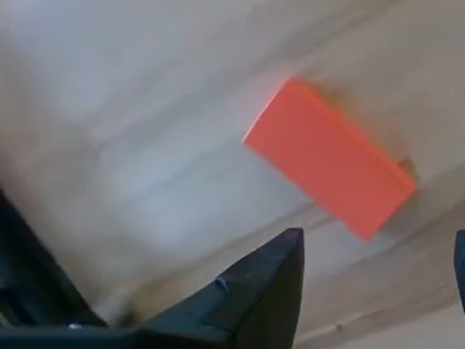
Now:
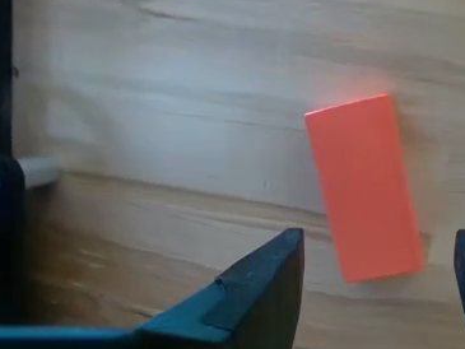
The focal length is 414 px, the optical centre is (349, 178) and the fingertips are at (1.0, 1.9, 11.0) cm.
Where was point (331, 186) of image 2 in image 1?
[301, 177]
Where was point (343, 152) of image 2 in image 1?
[290, 146]
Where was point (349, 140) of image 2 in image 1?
[288, 134]
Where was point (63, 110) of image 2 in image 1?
[99, 256]
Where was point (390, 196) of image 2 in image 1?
[348, 154]
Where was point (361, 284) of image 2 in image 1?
[379, 235]
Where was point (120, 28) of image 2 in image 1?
[89, 173]
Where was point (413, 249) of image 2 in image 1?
[398, 181]
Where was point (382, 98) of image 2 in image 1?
[290, 83]
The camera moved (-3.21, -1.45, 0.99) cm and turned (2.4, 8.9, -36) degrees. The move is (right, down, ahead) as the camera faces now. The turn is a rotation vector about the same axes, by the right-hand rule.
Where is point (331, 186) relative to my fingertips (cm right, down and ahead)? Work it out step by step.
In image 1: (301, 177)
Lens distortion: small
Corrected for the turn = (301, 177) rotated by (-2.4, -8.9, 36) degrees = (243, 145)
Shift in x = 243 - 331 = -88 px
Pixels from centre = 243 - 349 = -106 px
Depth = (focal length · move right - pixels from centre · move ahead) / shift = (414 · (-3.21) - (-106) · 0.99) / (-88) = (-1328.94 - (-104.94)) / (-88) = -1224 / (-88) = 13.9 cm
Right of the camera = (x - centre x) · depth / focal length = (331 - 349) · 13.9 / 414 = -0.6 cm
Down from the camera = (y - centre y) · depth / focal length = (186 - 178) · 13.9 / 414 = 0.3 cm
From the fingertips = (right, down, depth) - fingertips = (-0.6, 0.3, 13.9) - (1.0, 1.9, 11.0) = (-1.6, -1.6, 2.9) cm
If I closed now, would that point be between the fingertips? no
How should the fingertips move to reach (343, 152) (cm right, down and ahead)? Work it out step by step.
In image 1: (290, 146)
Lens distortion: small
Corrected for the turn = (290, 146) rotated by (-2.4, -8.9, 36) degrees = (253, 112)
Shift in x = 253 - 343 = -90 px
Pixels from centre = 253 - 349 = -96 px
Depth = (focal length · move right - pixels from centre · move ahead) / shift = (414 · (-3.21) - (-96) · 0.99) / (-90) = (-1328.94 - (-95.04)) / (-90) = -1233.9 / (-90) = 13.7 cm
Right of the camera = (x - centre x) · depth / focal length = (343 - 349) · 13.7 / 414 = -0.2 cm
Down from the camera = (y - centre y) · depth / focal length = (152 - 178) · 13.7 / 414 = -0.9 cm
From the fingertips = (right, down, depth) - fingertips = (-0.2, -0.9, 13.7) - (1.0, 1.9, 11.0) = (-1.2, -2.8, 2.7) cm
If I closed now, would that point be between the fingertips? no
